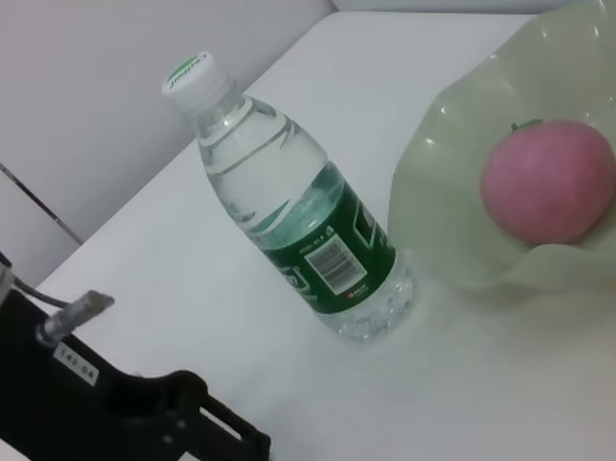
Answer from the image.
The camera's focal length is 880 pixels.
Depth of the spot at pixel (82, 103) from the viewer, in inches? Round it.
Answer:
Around 34 in.
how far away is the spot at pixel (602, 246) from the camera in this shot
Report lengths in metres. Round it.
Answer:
It's about 0.43 m away.
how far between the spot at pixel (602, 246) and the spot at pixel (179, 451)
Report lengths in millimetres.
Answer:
Best guess: 225 mm.
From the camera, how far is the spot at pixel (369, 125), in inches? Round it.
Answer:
27 in from the camera.
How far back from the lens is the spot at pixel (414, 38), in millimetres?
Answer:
Roughly 744 mm from the viewpoint.
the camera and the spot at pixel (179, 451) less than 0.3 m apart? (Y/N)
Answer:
N
